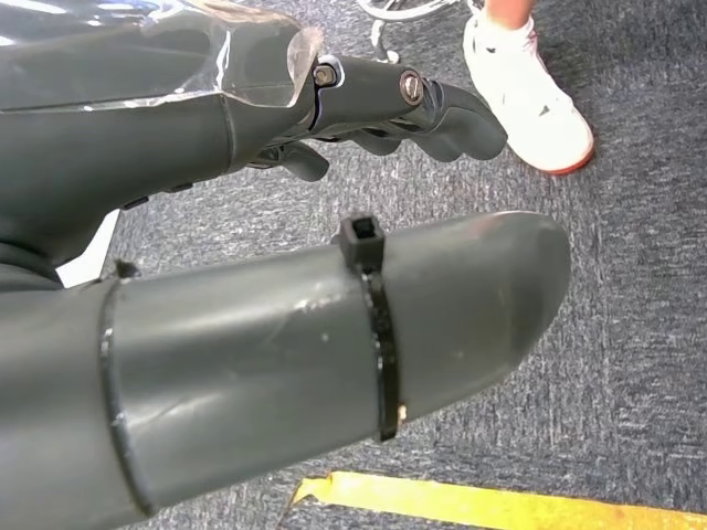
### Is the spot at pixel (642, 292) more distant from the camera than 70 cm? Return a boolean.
false

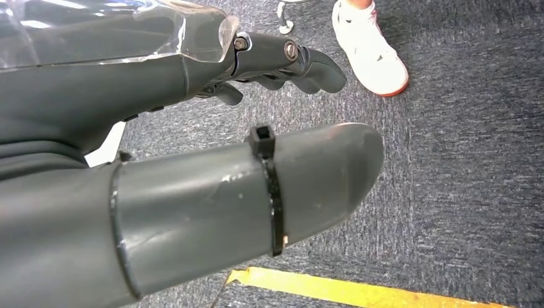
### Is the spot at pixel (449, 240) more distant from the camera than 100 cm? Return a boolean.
false

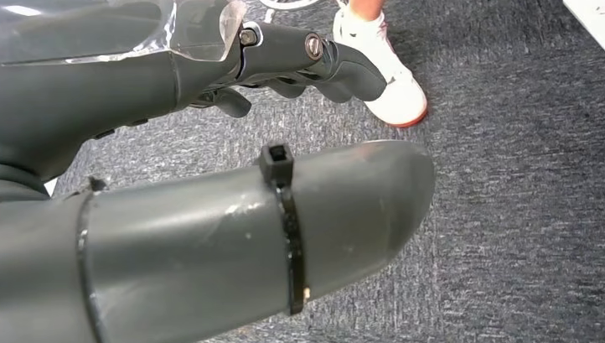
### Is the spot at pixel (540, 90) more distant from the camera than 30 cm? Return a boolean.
true

